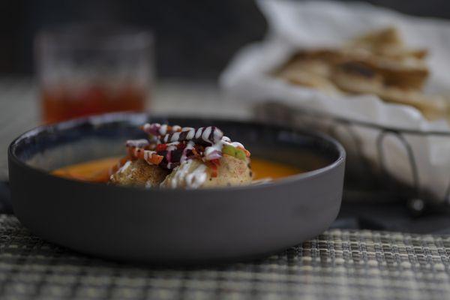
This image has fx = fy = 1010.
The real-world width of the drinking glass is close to 9cm.
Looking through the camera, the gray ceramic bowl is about 46cm away.
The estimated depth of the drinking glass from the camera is 77cm.
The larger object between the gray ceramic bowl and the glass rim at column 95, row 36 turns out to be the gray ceramic bowl.
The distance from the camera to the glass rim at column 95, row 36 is 79cm.
